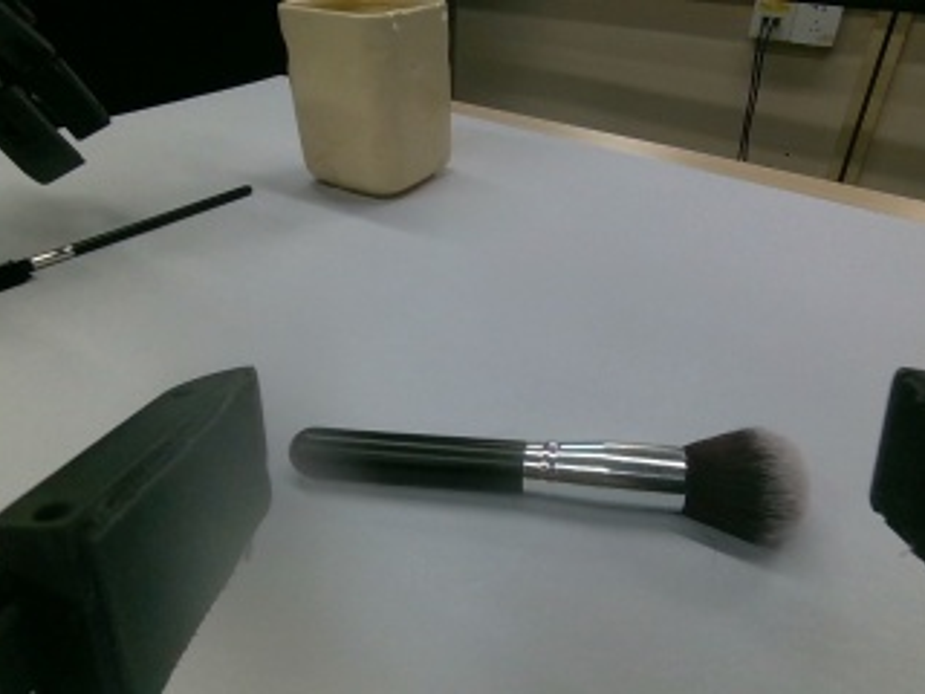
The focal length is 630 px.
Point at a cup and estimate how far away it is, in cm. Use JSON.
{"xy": [365, 44], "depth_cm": 34.7}
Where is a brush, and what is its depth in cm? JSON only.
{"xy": [735, 469], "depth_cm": 18.8}
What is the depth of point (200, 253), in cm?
34.4
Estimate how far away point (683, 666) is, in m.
0.16
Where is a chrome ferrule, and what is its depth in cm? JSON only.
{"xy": [628, 467], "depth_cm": 19.8}
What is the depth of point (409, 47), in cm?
36.2
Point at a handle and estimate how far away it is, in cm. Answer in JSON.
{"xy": [333, 455], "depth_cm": 20.7}
